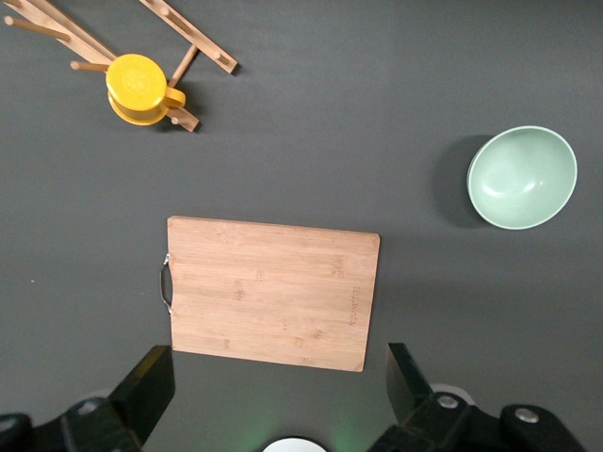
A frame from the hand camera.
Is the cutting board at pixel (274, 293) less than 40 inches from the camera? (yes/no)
Yes
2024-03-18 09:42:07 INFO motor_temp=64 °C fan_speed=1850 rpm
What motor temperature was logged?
64 °C
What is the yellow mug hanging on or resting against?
The yellow mug is on a wooden rack with pegs.
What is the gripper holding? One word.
Nothing
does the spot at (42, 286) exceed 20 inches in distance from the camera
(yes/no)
Yes
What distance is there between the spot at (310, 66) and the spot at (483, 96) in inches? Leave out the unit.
9.6
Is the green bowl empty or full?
The green bowl is empty.
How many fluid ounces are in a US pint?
16 fluid ounces
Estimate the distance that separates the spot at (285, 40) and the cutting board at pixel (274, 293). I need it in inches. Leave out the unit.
14.7
